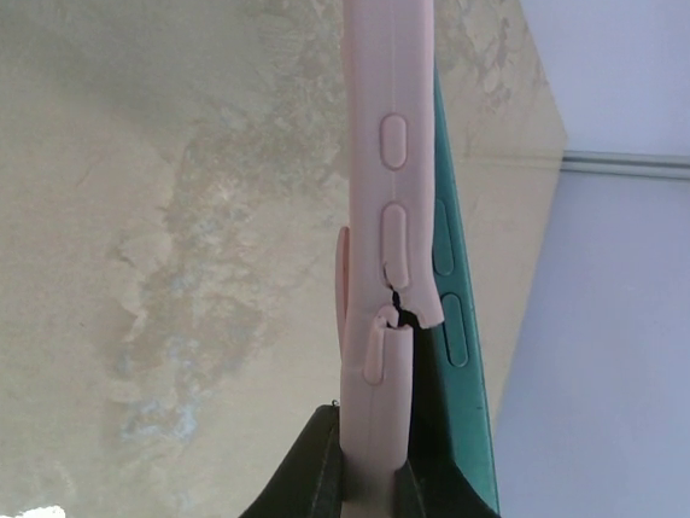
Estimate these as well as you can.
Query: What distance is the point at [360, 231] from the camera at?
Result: Approximately 6.7 cm.
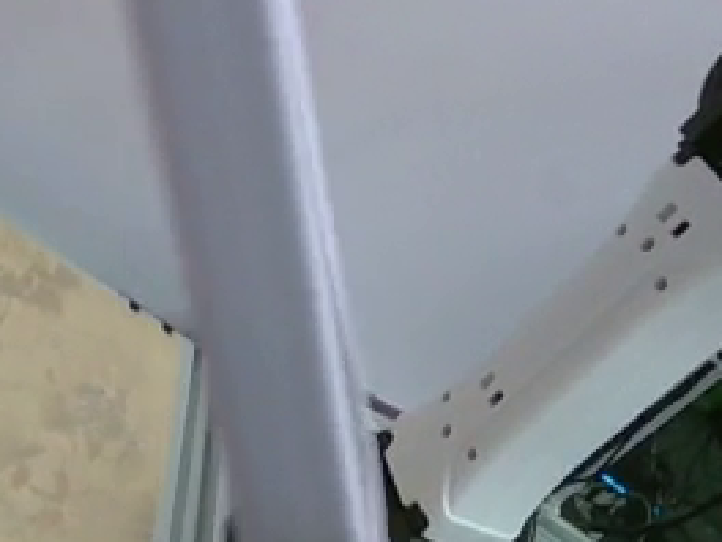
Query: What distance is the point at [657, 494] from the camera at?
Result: Approximately 322.6 cm.
